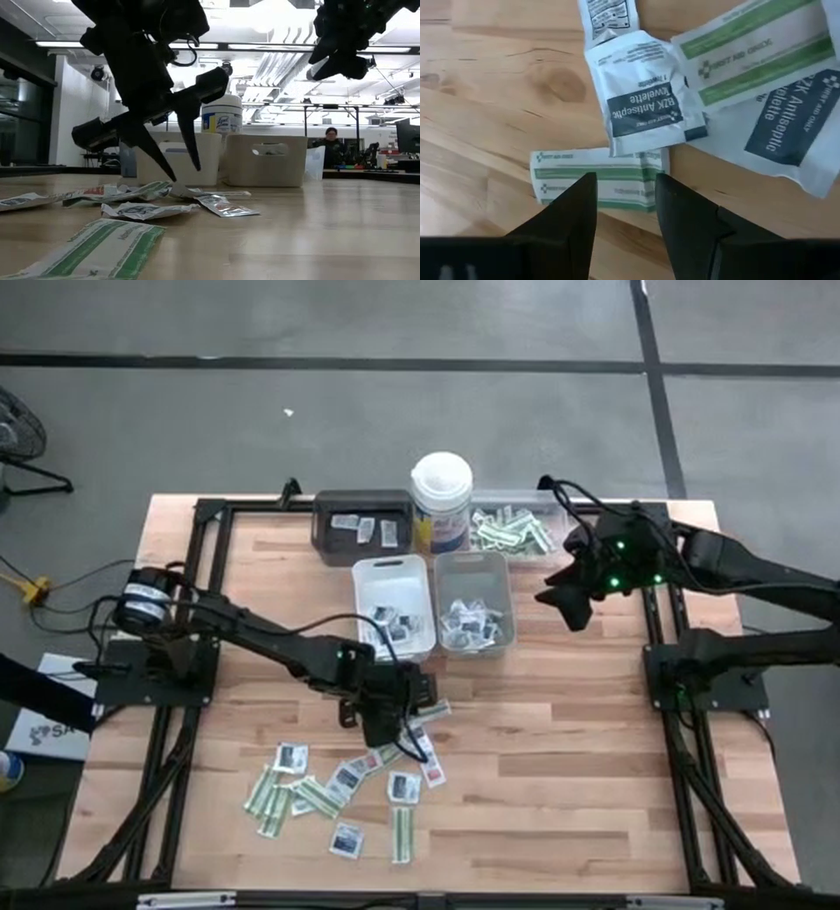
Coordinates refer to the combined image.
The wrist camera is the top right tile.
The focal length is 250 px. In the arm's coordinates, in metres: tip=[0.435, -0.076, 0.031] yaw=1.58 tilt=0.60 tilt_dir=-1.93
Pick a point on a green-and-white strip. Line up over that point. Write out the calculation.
Green-and-white strip: pixel (620, 184)
Going straight down, the gripper lands at: (650, 175)
Error right in the picture ~ -0.017 m
Error up in the picture ~ -0.007 m
Picture right, in the arm's axes = (cos(yaw), sin(yaw)) = (cos(1.58), sin(1.58)) = (-0.009, 1.000)
Picture up, in the arm's axes = (-sin(yaw), cos(yaw)) = (-1.000, -0.009)
Move = error right * picture right + error up * picture up = -0.017 * (-0.009, 1.000) + (-0.007) * (-1.000, -0.009) = (0.007, -0.017) m
New position = tip + move = (0.435, -0.076) + (0.007, -0.017) = (0.442, -0.093) m
Distance to move = sqrt(0.007**2 + (-0.017)**2) = 0.018 m
Lined up before the move (within 0.02 m)? 0.018 < 0.02, so yes
